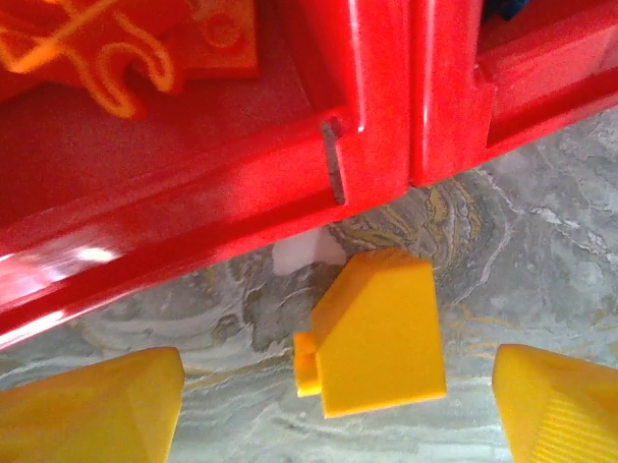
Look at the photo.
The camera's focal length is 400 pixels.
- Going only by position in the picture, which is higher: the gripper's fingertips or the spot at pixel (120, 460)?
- the gripper's fingertips
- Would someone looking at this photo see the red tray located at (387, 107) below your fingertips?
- no
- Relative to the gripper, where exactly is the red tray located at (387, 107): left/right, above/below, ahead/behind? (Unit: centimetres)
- 1cm right / 6cm up / 0cm back
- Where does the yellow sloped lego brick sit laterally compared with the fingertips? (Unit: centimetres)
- 1cm right
